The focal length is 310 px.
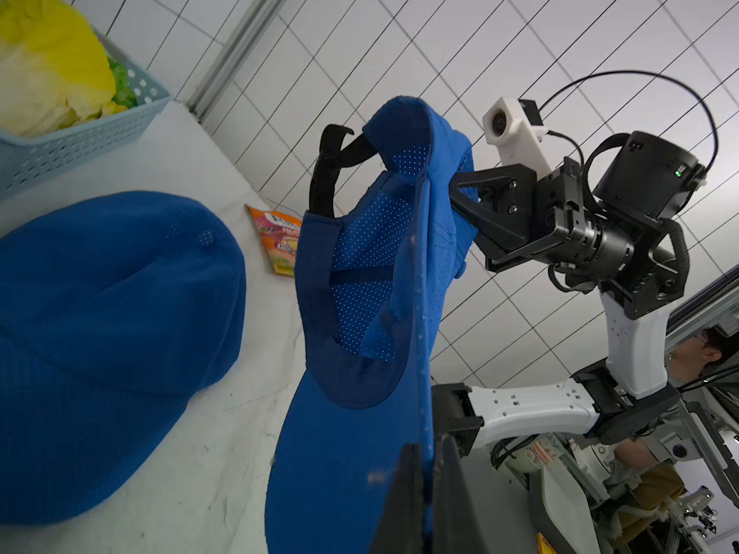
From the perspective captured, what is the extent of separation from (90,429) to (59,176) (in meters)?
0.280

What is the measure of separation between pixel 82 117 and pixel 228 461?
1.193 ft

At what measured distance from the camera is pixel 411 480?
71mm

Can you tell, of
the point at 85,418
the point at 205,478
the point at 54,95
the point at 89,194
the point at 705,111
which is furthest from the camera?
the point at 705,111

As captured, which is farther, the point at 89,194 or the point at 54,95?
the point at 89,194

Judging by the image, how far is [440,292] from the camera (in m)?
0.126

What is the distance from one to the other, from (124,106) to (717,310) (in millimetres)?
977

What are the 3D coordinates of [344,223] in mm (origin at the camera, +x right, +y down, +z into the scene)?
(-15, -35, 220)

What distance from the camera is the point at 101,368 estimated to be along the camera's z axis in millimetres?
251

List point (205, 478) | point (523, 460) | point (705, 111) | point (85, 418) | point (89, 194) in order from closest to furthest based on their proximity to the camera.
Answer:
point (85, 418) < point (205, 478) < point (89, 194) < point (705, 111) < point (523, 460)

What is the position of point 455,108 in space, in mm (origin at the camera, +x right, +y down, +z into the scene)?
(175, -315, 603)

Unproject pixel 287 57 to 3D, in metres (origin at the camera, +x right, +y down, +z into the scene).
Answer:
(-0.165, -0.431, 0.687)

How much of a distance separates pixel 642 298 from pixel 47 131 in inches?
23.29

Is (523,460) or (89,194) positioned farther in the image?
(523,460)

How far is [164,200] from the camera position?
1.071 feet

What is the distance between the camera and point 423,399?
8.9 centimetres

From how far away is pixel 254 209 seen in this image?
605 mm

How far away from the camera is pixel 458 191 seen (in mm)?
220

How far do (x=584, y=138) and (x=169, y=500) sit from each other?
2.452 feet

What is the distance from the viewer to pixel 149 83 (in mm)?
487

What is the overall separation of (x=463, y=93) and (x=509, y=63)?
0.094 m

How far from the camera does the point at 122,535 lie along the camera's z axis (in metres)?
0.241

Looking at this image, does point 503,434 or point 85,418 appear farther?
point 503,434
